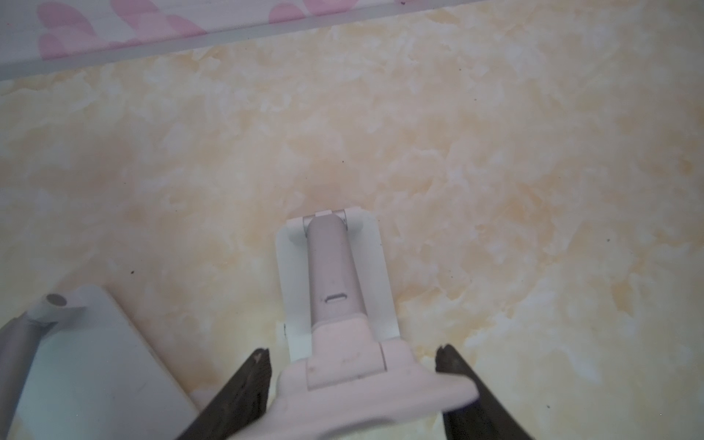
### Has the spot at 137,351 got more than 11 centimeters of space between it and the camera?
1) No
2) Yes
2)

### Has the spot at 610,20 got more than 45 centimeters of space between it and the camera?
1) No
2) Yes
1)

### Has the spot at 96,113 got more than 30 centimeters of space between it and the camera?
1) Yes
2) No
2)

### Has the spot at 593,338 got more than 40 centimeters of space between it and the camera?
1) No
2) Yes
1)

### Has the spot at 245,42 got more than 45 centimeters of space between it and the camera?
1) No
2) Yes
1)

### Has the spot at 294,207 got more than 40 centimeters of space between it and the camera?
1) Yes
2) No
2)

